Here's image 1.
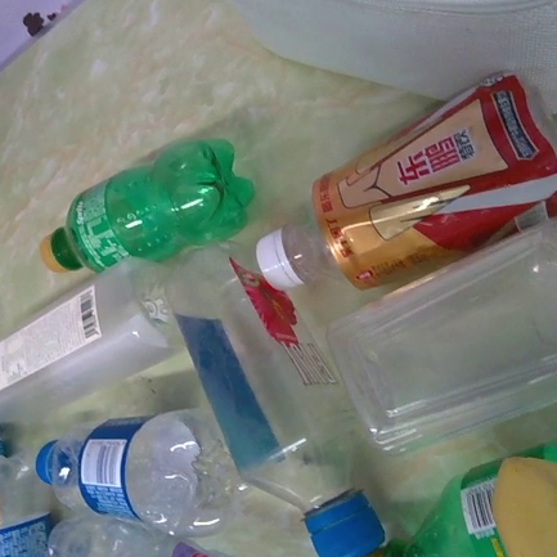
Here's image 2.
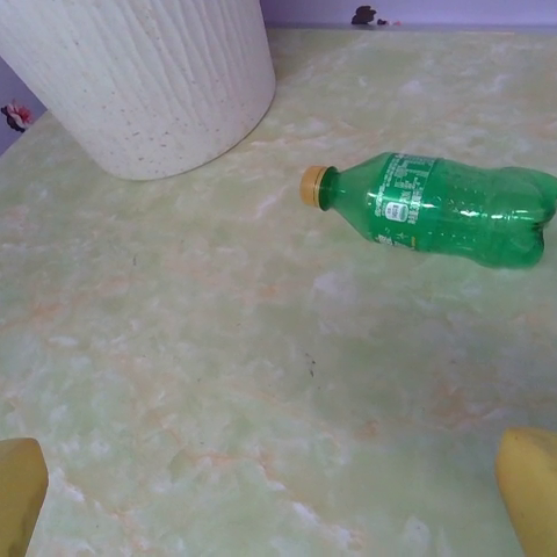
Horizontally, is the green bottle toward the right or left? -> Right
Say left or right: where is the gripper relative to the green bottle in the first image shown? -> Right
